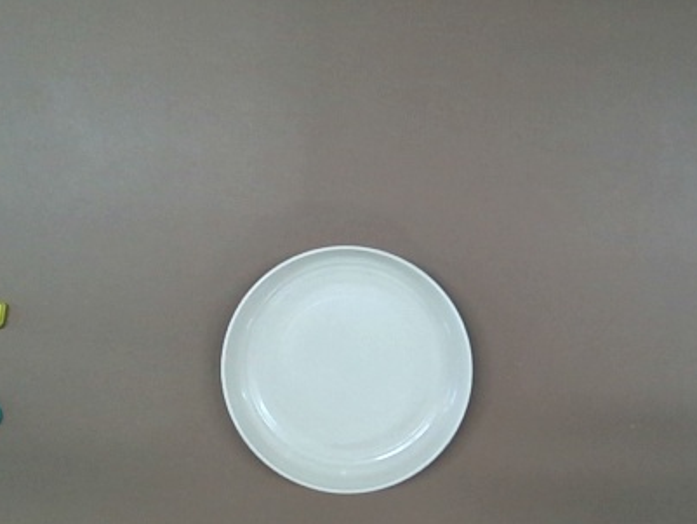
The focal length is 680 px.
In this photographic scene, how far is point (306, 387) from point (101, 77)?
300 mm

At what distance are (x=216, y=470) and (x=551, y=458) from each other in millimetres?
282

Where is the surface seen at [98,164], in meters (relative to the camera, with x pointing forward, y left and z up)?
(0.565, 0.202, 0.078)

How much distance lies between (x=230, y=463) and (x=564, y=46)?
0.437 m

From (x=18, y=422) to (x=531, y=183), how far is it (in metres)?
0.471

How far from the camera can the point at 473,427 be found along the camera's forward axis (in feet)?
1.793

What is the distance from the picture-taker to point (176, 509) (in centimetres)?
56.8

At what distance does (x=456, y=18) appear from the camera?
54.1 centimetres

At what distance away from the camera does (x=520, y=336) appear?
542 millimetres

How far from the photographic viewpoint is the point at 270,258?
0.557 metres

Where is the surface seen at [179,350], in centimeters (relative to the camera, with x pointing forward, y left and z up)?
(56.4, 13.9, -7.4)

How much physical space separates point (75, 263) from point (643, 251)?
18.34 inches

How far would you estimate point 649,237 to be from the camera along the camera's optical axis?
53.3 cm

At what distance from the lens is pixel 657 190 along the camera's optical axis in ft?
1.745

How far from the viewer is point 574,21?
53.4 centimetres

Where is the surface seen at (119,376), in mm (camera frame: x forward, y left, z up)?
(569, 191, -96)

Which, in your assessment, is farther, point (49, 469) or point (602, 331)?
point (49, 469)

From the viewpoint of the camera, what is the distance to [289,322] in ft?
1.809

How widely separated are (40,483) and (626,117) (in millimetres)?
574
